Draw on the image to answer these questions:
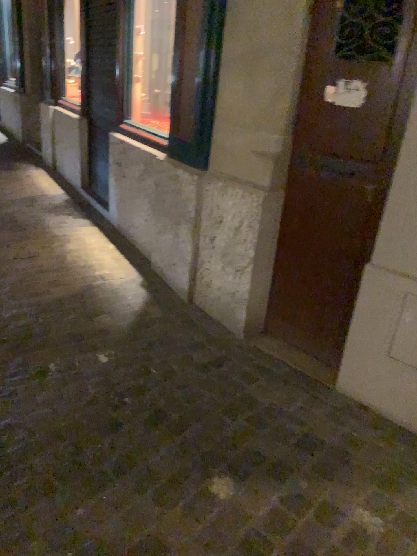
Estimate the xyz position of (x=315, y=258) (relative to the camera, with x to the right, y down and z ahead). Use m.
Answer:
(0.51, -0.06, 2.21)

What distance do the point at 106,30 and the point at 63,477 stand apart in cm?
348

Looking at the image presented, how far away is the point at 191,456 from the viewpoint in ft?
5.55

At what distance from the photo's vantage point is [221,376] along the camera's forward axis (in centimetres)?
215

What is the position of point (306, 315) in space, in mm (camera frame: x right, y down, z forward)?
(497, 217, 2324)

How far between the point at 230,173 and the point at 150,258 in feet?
3.49

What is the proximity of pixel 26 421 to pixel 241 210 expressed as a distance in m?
1.35

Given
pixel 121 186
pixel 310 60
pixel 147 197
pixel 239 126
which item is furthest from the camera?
pixel 121 186

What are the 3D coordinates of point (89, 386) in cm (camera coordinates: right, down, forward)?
(-51, 50, 200)

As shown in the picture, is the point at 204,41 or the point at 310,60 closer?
the point at 310,60

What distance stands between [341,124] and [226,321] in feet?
3.83

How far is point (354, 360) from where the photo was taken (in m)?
2.00

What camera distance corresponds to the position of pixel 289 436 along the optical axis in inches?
71.4

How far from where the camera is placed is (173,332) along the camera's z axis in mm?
2471

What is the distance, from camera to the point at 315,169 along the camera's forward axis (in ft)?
6.91

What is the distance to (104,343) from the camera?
232 centimetres

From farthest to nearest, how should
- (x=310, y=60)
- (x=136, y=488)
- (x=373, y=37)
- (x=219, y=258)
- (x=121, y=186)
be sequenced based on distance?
(x=121, y=186), (x=219, y=258), (x=310, y=60), (x=373, y=37), (x=136, y=488)

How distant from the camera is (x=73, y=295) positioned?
2748 millimetres

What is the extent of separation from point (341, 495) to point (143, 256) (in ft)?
7.02

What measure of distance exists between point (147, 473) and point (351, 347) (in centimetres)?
99

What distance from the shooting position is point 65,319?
2.49 m

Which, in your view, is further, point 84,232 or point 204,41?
point 84,232

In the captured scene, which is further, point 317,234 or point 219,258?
point 219,258
